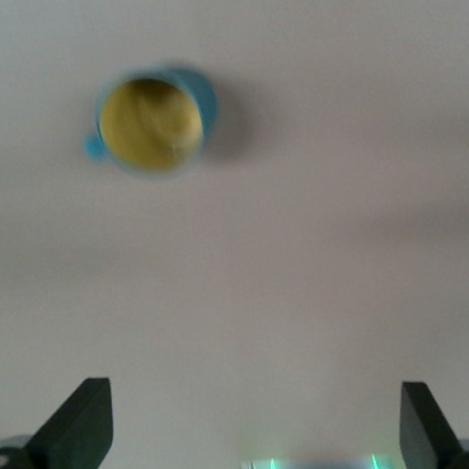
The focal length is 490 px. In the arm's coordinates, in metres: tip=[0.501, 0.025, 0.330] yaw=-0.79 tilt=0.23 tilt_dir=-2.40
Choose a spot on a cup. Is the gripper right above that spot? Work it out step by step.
Cup: pixel (155, 115)
Where the gripper would land: (280, 158)
Gap right in the image ≈ -0.118 m
Gap up in the image ≈ 0.043 m
Image right, in the arm's axes = (cos(yaw), sin(yaw)) = (cos(-0.79), sin(-0.79)) = (0.704, -0.710)
Image up, in the arm's axes = (-sin(yaw), cos(yaw)) = (0.710, 0.704)
Move = gap right × image right + gap up × image up = -0.118 × (0.704, -0.710) + 0.043 × (0.710, 0.704) = (-0.053, 0.114) m
Target = tip + move = (0.501, 0.025) + (-0.053, 0.114) = (0.448, 0.139) m
Distance to move = √((-0.053)² + 0.114²) = 0.126 m
Lined up (within 0.02 m)? 0.126 ≥ 0.02, so no
